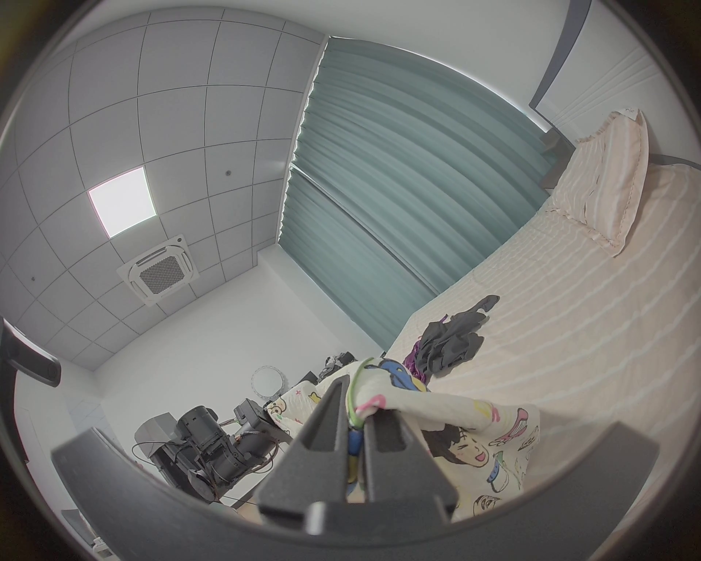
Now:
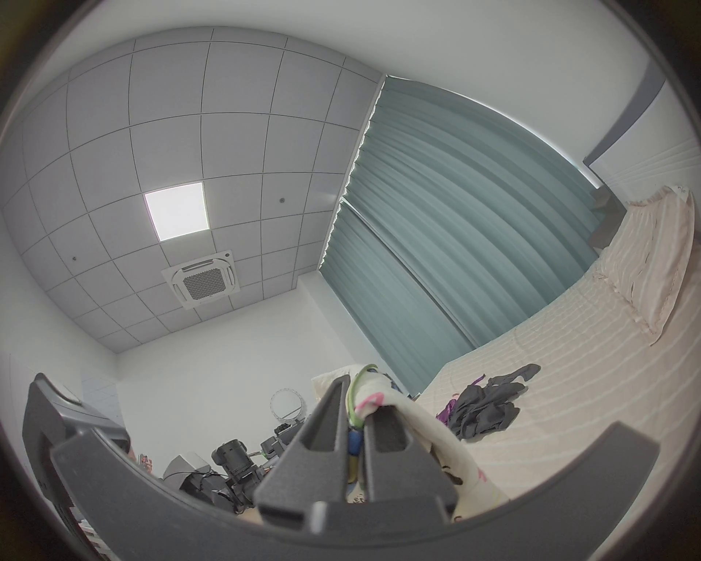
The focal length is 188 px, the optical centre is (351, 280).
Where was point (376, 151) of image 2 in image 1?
[322, 112]
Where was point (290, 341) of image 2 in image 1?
[259, 319]
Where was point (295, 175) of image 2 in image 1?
[239, 145]
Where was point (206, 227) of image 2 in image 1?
[153, 213]
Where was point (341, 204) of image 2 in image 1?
[291, 170]
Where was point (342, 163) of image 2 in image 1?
[288, 127]
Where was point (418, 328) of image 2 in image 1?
[382, 285]
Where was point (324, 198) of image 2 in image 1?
[272, 166]
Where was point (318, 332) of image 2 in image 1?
[286, 305]
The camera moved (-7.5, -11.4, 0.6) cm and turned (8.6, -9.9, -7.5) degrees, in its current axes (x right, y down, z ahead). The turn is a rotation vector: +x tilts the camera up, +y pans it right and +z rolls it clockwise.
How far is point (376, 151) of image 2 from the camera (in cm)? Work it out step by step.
Match in image 1: (322, 112)
Lens distortion: too large to triangulate
Estimated depth ≈ 194.2 cm
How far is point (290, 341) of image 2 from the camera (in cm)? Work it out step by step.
Match in image 1: (259, 319)
Lens distortion: small
Corrected for the turn = (259, 319) rotated by (-8.6, 9.9, 7.5) degrees = (288, 336)
Disparity in y = 336 - 341 = -5 px, too small to triangulate
Estimated depth ≈ 304.7 cm
